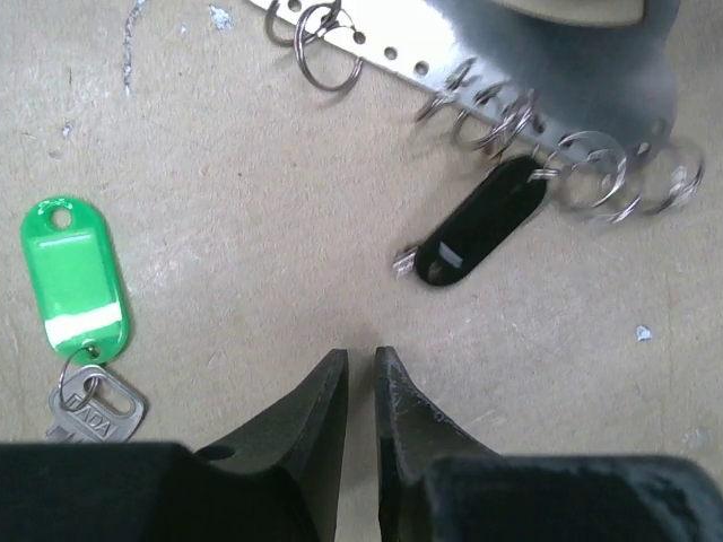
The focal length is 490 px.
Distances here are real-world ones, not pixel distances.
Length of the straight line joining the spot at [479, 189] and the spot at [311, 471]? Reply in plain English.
The distance from the spot at [479, 189] to the spot at [311, 471] is 0.100 m.
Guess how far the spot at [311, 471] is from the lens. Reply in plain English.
The spot at [311, 471] appears at a camera distance of 0.074 m.
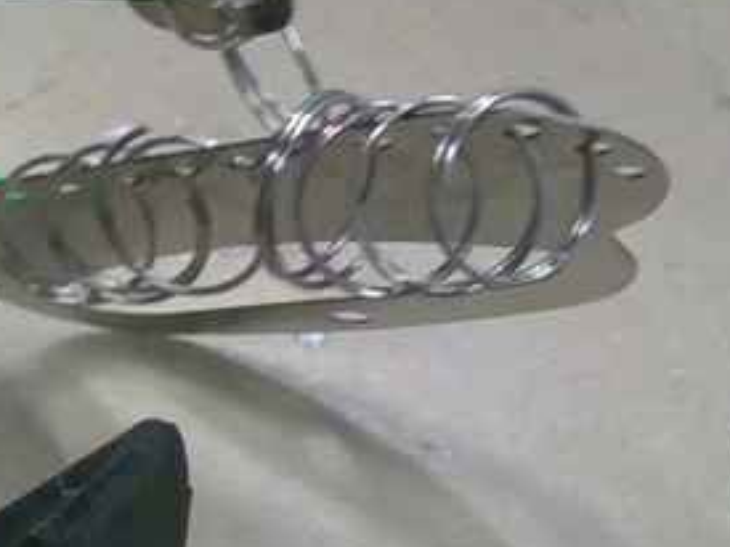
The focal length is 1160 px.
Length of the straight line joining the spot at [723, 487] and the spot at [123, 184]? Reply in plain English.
The distance from the spot at [723, 487] to the spot at [123, 184] is 0.145 m.
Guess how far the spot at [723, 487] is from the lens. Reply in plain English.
The spot at [723, 487] appears at a camera distance of 0.236 m.
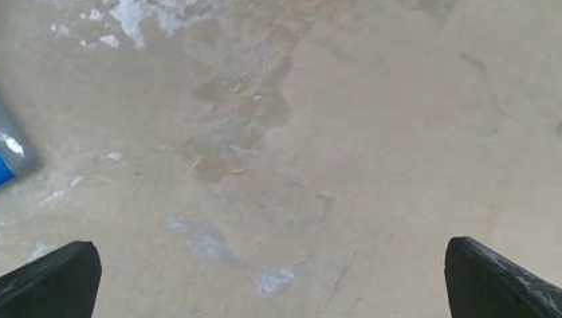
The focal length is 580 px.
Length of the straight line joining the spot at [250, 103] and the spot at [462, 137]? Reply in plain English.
The distance from the spot at [250, 103] to the spot at [462, 137] is 0.121 m.
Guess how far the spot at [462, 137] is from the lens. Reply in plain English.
The spot at [462, 137] appears at a camera distance of 0.315 m.
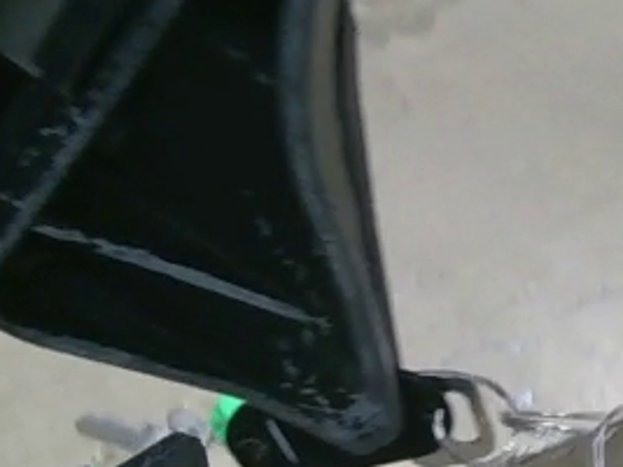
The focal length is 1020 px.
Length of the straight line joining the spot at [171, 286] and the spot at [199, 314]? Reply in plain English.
The distance from the spot at [171, 286] to the spot at [199, 314] is 0.007 m.
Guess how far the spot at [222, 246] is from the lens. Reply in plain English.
The spot at [222, 246] appears at a camera distance of 0.165 m.
